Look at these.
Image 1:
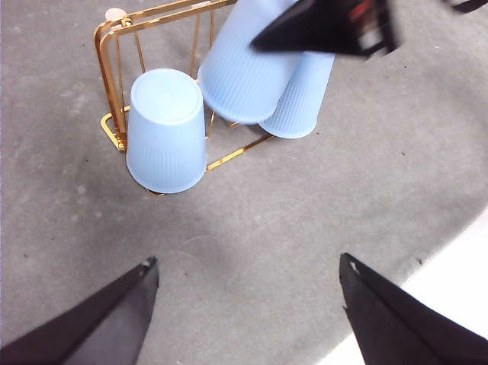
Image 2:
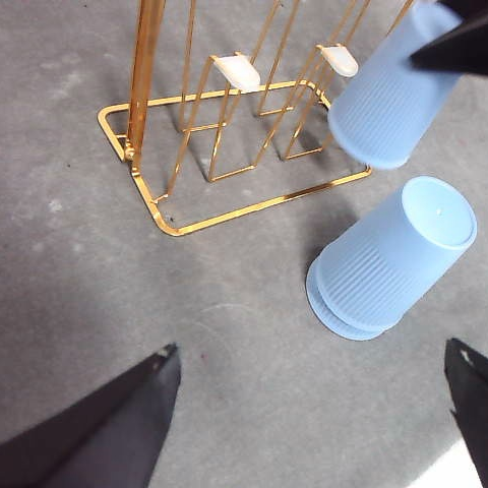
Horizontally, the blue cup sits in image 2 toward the right.
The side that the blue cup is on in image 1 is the left.
